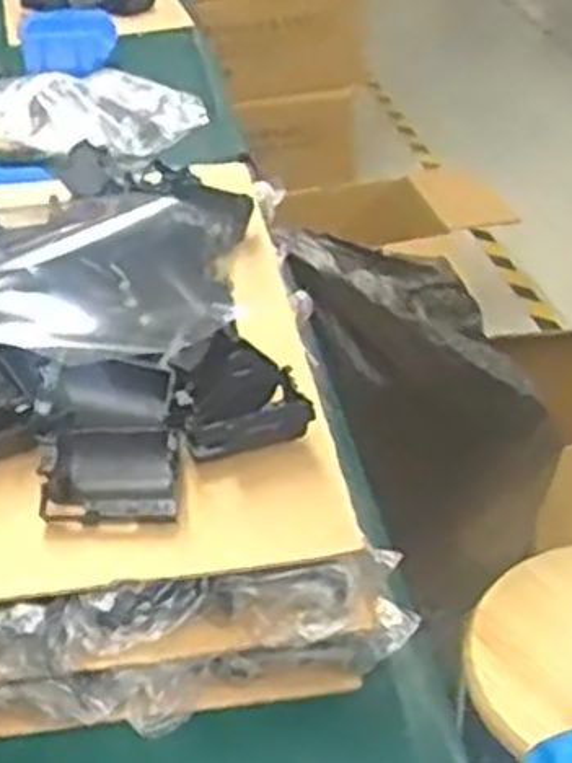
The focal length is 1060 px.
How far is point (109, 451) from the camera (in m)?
0.551
